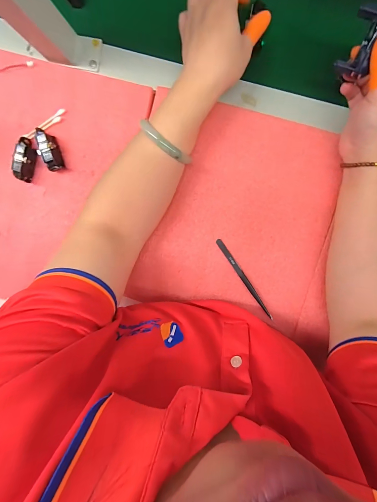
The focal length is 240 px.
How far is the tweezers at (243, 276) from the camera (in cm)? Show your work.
Edge pixels: (217, 239), (272, 319)
Real size across the line of sight ≈ 13.5 cm
Apparent size = √((272 - 217)² + (319 - 239)²) = 97 px
Depth = focal length × real size / apparent size = 240 × 13.5 / 97 = 33.4 cm
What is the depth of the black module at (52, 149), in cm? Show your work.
Edge pixels: (41, 128), (54, 171)
Real size across the line of sight ≈ 5.9 cm
Apparent size = √((54 - 41)² + (171 - 128)²) = 45 px
Depth = focal length × real size / apparent size = 240 × 5.9 / 45 = 31.5 cm
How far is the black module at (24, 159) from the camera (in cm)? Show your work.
Edge pixels: (28, 137), (20, 180)
Real size across the line of sight ≈ 5.8 cm
Apparent size = √((28 - 20)² + (180 - 137)²) = 44 px
Depth = focal length × real size / apparent size = 240 × 5.8 / 44 = 31.6 cm
